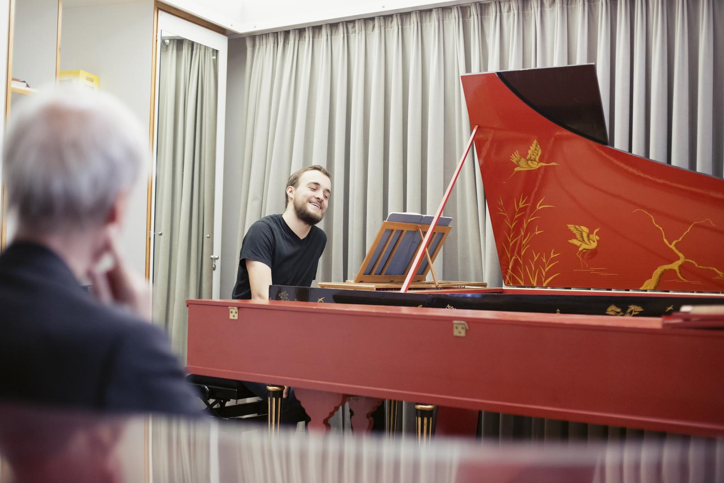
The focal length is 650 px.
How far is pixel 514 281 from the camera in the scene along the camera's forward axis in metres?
2.34

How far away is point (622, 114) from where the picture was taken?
3.05 metres

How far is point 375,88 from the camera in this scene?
3.64 meters

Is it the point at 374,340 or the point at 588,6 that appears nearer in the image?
the point at 374,340

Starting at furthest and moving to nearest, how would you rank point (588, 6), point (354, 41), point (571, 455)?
1. point (354, 41)
2. point (588, 6)
3. point (571, 455)

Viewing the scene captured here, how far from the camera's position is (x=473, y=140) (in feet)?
7.65

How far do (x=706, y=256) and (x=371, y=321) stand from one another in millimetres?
1041

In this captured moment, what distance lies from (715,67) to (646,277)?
1475 mm

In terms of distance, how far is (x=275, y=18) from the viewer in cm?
395

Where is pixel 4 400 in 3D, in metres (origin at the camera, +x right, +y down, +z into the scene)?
(-0.17, 0.07, 0.30)

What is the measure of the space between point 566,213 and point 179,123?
2.44 m

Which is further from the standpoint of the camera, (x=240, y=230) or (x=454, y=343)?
(x=240, y=230)

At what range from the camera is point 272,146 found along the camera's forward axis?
13.0 ft

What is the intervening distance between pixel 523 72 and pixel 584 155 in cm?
33

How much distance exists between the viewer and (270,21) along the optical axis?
12.9 ft

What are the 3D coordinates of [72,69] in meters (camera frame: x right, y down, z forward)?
(-1.66, -0.99, 3.70)

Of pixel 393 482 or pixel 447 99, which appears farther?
pixel 447 99

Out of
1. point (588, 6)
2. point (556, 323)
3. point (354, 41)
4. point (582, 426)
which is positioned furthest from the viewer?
point (354, 41)

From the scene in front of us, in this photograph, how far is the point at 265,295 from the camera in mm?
2654

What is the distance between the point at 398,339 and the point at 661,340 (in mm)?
628

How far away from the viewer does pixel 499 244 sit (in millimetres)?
2357

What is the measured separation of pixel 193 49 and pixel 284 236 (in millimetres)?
1556

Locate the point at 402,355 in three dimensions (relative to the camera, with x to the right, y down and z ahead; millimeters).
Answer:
(106, 297, 1687)
